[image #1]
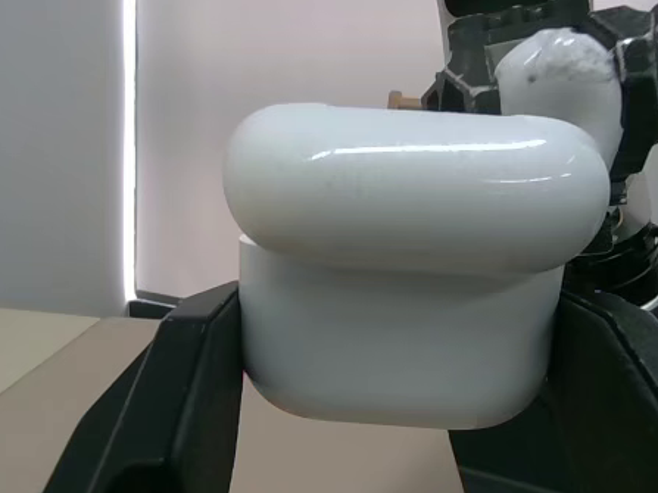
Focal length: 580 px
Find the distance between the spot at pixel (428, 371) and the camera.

0.087 meters

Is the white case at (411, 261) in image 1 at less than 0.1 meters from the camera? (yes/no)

Yes

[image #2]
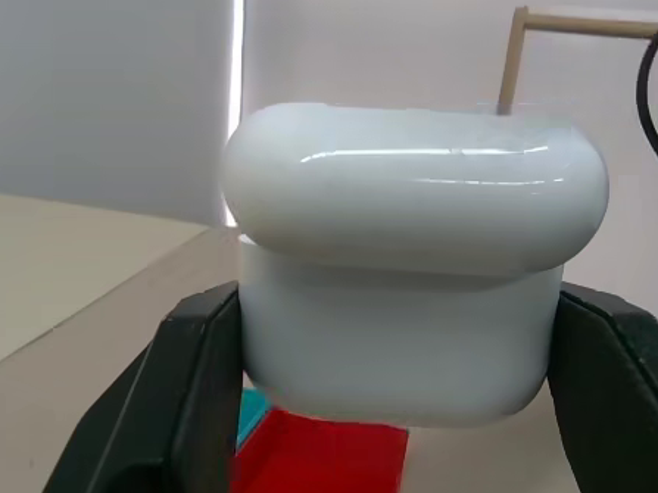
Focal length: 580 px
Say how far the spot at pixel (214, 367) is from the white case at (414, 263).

0.030 meters

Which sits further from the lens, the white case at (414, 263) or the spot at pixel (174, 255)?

The spot at pixel (174, 255)

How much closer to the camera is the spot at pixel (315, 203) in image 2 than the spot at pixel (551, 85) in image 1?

0.026 meters

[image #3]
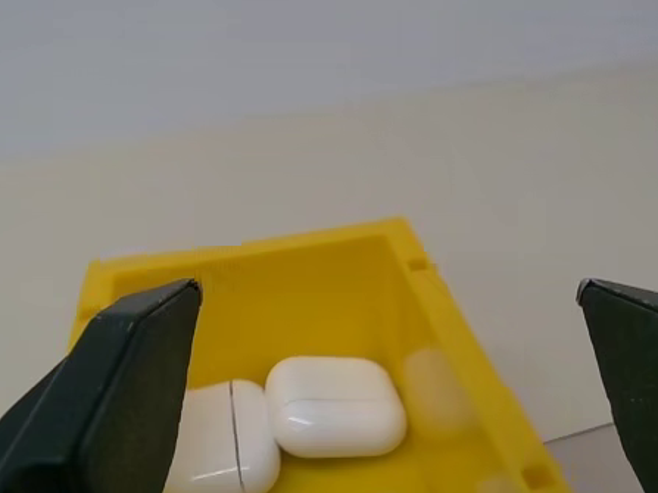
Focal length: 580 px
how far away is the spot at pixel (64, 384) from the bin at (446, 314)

0.131 meters

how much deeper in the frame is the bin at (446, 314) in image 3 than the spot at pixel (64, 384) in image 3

0.113 meters

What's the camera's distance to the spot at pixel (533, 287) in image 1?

0.082 meters

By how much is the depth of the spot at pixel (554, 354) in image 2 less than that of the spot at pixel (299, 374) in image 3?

0.124 meters

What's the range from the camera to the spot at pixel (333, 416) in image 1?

0.092 meters

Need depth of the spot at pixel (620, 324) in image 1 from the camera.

0.075 meters

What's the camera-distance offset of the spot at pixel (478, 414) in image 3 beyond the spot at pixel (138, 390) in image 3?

0.074 meters

